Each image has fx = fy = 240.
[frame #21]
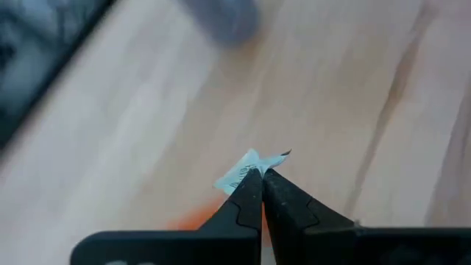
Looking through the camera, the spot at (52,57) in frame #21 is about 42 centimeters away.
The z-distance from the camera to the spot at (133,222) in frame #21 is 25 centimeters.
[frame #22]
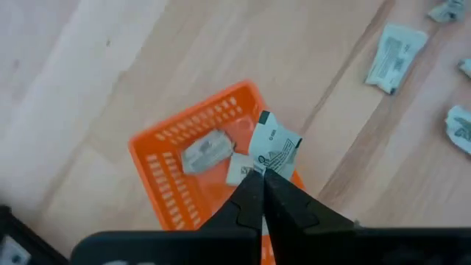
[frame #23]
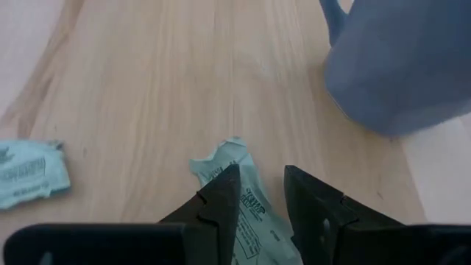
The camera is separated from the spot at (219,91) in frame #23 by 12 centimeters.
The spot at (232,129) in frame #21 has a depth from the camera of 25 centimeters.
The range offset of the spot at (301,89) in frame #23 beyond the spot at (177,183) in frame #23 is 3 centimeters.
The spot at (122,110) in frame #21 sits 33 centimeters from the camera.
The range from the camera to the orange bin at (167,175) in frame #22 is 21 centimeters.
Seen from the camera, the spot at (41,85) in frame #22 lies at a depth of 26 centimeters.
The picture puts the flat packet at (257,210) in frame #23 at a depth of 10 centimeters.
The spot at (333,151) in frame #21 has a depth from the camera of 20 centimeters.
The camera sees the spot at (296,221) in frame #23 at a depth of 9 centimeters.
